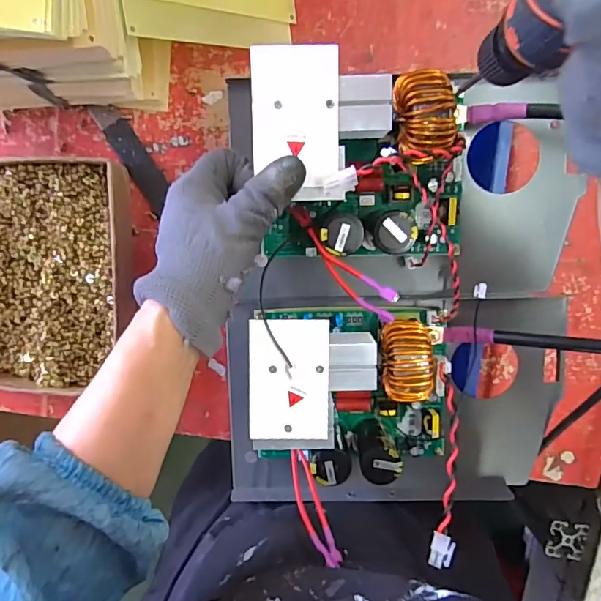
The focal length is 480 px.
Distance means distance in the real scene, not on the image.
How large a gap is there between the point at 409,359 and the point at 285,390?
87 mm

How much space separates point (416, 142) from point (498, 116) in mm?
75

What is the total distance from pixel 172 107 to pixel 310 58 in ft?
0.69

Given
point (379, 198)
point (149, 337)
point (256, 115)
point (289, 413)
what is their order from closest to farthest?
point (149, 337), point (256, 115), point (289, 413), point (379, 198)

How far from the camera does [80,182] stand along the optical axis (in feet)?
1.40

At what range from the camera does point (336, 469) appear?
1.127 feet

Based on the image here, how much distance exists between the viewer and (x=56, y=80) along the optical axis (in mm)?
371

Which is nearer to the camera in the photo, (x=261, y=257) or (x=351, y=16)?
(x=261, y=257)

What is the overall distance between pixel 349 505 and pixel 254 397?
14.1cm

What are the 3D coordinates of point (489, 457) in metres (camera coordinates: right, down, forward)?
(0.160, 0.134, 0.411)

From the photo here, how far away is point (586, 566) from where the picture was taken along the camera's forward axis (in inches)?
20.17

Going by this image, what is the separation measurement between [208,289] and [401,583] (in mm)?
193

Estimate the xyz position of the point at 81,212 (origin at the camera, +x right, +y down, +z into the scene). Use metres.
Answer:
(-0.193, -0.077, 0.425)

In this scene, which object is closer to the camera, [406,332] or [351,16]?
[406,332]

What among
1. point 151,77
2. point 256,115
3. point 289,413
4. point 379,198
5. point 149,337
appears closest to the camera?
point 149,337

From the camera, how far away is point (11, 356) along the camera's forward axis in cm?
45.9

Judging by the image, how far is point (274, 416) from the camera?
1.048 feet

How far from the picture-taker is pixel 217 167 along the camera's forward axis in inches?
11.87

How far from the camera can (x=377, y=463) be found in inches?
13.42

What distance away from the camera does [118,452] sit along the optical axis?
0.25m

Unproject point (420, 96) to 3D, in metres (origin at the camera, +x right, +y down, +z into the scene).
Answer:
(0.075, -0.127, 0.303)

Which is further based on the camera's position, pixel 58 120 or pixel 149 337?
pixel 58 120

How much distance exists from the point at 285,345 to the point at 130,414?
104mm
